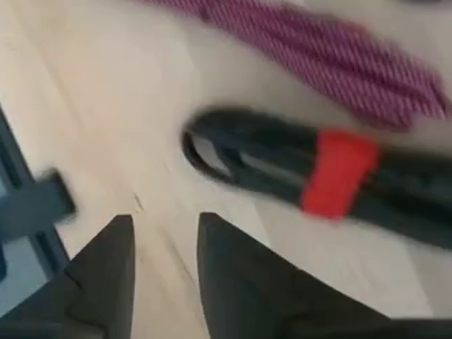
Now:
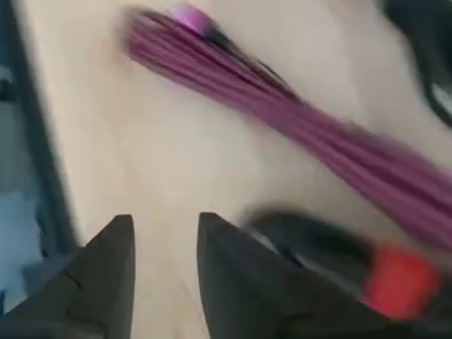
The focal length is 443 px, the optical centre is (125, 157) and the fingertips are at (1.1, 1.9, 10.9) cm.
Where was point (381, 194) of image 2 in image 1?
[320, 77]
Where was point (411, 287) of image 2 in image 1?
[355, 170]
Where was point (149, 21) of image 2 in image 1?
out of view
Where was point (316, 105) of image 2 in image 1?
out of view
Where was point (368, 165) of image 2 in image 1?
[303, 47]
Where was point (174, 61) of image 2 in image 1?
out of view
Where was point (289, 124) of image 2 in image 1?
[216, 14]
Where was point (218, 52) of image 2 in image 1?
out of view
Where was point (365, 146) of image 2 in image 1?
[299, 26]
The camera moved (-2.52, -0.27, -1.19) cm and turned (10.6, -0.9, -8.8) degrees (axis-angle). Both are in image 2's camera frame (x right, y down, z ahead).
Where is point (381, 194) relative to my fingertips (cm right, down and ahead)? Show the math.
Match in image 1: (320, 77)
Lens distortion: small
With the camera's turn undone = (320, 77) rotated by (-10.6, 0.9, 8.8) degrees = (330, 190)
Disparity in x = 330 - 381 = -51 px
Pixels from centre = 330 - 125 = 205 px
Depth = (focal length × move right - pixels from centre × move ahead) / disparity = (443 × (-2.52) - 205 × (-1.19)) / (-51) = (-1116.36 - (-243.95)) / (-51) = -872.41 / (-51) = 17.1 cm
Right of the camera ≈ 10.0 cm
Down from the camera ≈ 1.4 cm
Offset = (right, down, depth) - fingertips = (10.0, 1.4, 17.1) - (1.1, 1.9, 10.9) = (8.9, -0.5, 6.2) cm
Between the fingers? no
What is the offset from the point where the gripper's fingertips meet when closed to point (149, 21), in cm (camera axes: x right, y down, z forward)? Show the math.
Match in image 1: out of view, so can't triangulate
Estimated depth ≈ 21.4 cm
Right of the camera = (x - centre x) × depth / focal length = (149 - 125) × 21.4 / 443 = 1.2 cm
Down from the camera = (y - centre y) × depth / focal length = (21 - 157) × 21.4 / 443 = -6.6 cm
Offset = (right, down, depth) - fingertips = (1.2, -6.6, 21.4) - (1.1, 1.9, 10.9) = (0.1, -8.5, 10.5) cm
Between the fingers? no
